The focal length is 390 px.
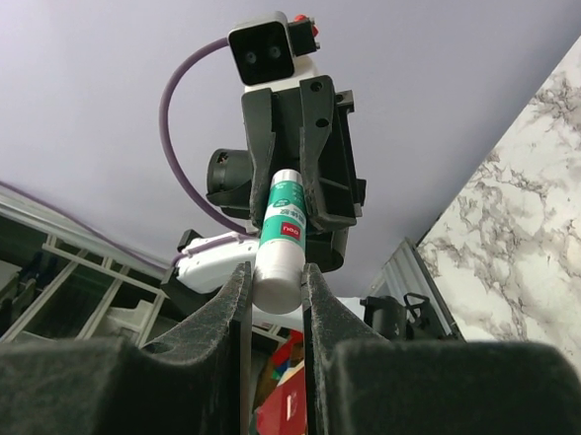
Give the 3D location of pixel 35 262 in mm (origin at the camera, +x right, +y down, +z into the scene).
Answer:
(-1781, 317, 2712)

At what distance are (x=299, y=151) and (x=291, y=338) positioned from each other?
2.698 meters

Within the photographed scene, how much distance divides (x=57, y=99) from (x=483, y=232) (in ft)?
2.557

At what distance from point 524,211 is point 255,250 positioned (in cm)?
40.5

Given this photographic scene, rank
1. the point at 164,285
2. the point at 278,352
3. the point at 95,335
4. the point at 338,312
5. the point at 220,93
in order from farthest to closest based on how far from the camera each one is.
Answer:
the point at 278,352, the point at 95,335, the point at 220,93, the point at 164,285, the point at 338,312

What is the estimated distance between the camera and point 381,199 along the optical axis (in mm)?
800

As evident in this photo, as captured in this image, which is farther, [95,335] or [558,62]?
[95,335]

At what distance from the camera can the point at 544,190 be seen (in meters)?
0.542

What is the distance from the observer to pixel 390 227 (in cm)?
82.9

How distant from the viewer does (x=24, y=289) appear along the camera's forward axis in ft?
8.308

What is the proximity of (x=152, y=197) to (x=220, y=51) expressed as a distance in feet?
1.047

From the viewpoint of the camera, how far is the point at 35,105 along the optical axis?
70.9cm

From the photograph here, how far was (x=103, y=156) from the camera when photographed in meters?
0.753

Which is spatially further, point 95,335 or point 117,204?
point 95,335

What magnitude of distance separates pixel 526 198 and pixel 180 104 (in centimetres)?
60.0

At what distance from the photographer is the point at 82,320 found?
251.7 cm

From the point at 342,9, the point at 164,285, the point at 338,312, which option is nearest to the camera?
the point at 338,312

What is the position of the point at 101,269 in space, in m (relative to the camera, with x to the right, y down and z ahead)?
(-1.316, 0.365, 2.707)

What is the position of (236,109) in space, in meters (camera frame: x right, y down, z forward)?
(-0.099, -0.198, 0.714)

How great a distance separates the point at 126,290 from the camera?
2752 mm

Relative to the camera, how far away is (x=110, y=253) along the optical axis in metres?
0.821

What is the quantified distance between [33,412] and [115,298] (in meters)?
2.999
